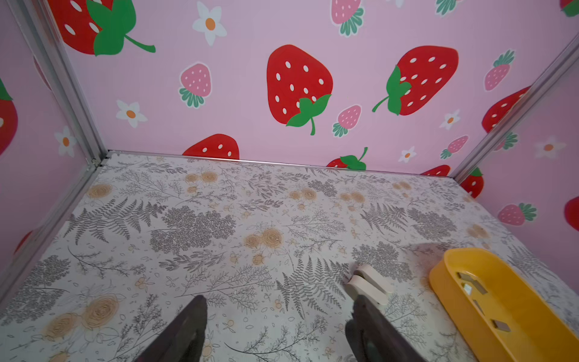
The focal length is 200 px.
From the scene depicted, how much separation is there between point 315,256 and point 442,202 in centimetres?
50.8

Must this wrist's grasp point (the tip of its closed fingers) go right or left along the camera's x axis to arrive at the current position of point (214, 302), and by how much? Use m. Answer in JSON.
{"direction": "left", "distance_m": 0.105}

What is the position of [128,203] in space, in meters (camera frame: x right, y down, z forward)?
(-0.310, 0.026, 0.411)

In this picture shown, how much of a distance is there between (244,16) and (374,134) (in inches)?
18.00

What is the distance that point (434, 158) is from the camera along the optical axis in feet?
2.409

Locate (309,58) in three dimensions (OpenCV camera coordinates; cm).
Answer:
(6.5, -28.5, 47.0)

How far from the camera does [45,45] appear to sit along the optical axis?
0.359 metres

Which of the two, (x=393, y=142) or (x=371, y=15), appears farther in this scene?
(x=393, y=142)

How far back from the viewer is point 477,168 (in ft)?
2.468

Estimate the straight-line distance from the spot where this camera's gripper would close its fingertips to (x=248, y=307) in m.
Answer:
0.267

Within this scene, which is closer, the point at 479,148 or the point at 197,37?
the point at 197,37

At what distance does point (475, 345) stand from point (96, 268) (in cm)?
62.8

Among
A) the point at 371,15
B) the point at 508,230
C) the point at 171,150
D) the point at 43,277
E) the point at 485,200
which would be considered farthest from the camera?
the point at 485,200

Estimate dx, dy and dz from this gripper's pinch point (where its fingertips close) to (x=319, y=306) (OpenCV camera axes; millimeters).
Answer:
(66, 136, 253)

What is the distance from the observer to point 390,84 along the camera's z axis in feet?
1.768

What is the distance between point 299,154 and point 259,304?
42.0 centimetres

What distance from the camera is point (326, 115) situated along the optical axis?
22.40 inches

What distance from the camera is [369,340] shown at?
75mm

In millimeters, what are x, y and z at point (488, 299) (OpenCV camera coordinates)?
(434, 213, 421)

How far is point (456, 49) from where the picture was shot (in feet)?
1.654

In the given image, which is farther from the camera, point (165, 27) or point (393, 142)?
point (393, 142)

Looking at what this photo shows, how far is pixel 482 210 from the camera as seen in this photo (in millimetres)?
659

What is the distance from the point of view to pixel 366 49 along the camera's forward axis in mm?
475

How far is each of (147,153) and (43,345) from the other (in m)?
0.398

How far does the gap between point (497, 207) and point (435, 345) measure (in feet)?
2.043

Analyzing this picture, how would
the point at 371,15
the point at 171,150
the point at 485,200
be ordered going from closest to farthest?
the point at 371,15
the point at 171,150
the point at 485,200

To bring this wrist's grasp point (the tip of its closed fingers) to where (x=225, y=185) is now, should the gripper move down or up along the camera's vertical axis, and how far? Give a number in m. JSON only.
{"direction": "up", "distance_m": 0.060}
